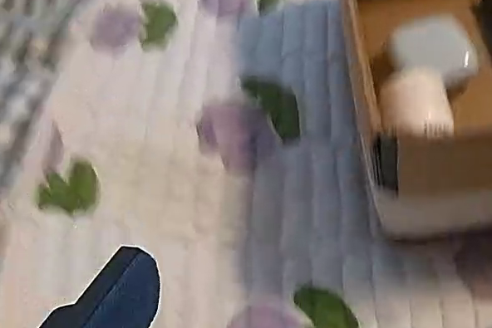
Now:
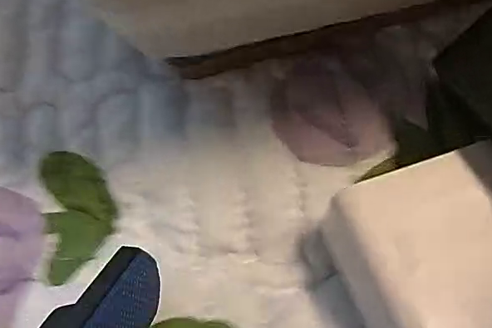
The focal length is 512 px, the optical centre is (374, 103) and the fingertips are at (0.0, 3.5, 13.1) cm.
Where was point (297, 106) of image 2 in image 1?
[472, 267]
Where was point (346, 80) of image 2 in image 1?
out of view
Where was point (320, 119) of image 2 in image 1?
[485, 274]
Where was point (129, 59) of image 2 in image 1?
[360, 229]
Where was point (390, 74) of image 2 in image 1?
out of view
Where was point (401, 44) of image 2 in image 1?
out of view
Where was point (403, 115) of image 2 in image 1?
out of view
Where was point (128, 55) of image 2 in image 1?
[360, 226]
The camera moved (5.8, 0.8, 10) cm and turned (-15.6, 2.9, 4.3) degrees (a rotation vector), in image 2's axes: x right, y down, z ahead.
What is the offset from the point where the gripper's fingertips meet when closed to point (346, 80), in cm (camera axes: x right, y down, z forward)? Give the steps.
Match in image 1: out of view, so can't triangulate
Depth ≈ 14.1 cm
Right of the camera = (x - centre x) · depth / focal length = (346 - 374) · 14.1 / 512 = -0.8 cm
Down from the camera = (y - centre y) · depth / focal length = (80 - 103) · 14.1 / 512 = -0.6 cm
Offset = (right, down, depth) - fingertips = (-0.8, -0.6, 14.1) - (0.0, 3.5, 13.1) = (-0.8, -4.1, 1.0) cm
If I closed now, would that point be between the fingertips? no
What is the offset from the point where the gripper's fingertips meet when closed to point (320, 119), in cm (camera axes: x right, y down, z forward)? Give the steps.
Match in image 1: (485, 274)
Lens distortion: too large to triangulate
Depth ≈ 13.6 cm
Right of the camera = (x - centre x) · depth / focal length = (320 - 374) · 13.6 / 512 = -1.4 cm
Down from the camera = (y - centre y) · depth / focal length = (119 - 103) · 13.6 / 512 = 0.4 cm
Offset = (right, down, depth) - fingertips = (-1.4, 0.4, 13.6) - (0.0, 3.5, 13.1) = (-1.4, -3.1, 0.5) cm
If I closed now, would that point be between the fingertips? no
